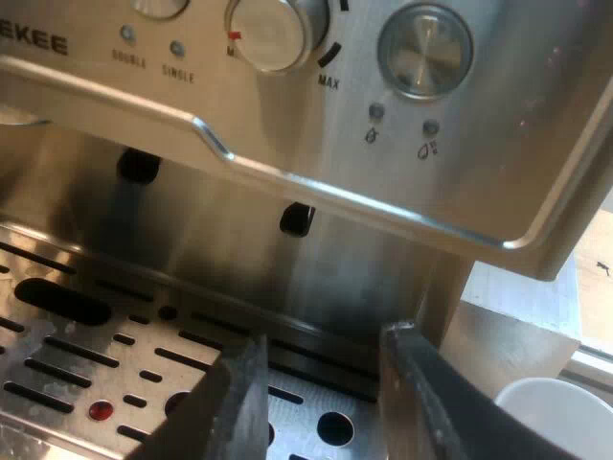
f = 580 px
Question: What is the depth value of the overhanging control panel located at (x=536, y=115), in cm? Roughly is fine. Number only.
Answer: 13

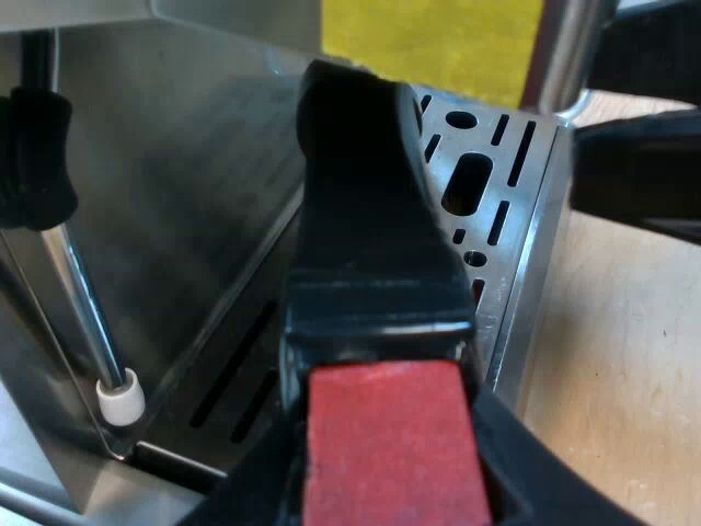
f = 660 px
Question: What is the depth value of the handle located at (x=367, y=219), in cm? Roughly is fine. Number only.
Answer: 10

